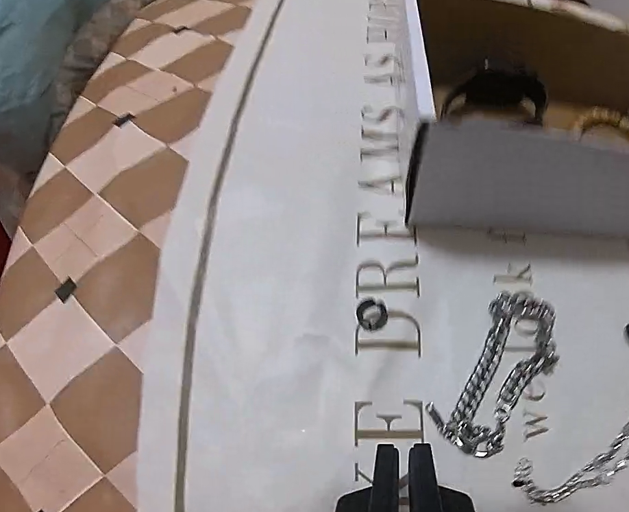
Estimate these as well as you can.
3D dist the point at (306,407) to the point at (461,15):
22.2 centimeters.
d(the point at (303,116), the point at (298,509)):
20.6 centimeters.
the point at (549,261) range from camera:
18.4 centimeters.
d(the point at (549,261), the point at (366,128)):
12.3 centimeters.
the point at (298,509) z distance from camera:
14.2 centimeters.
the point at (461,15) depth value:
20.4 centimeters.
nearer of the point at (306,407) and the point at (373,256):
The point at (306,407).
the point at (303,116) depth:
24.2 centimeters.
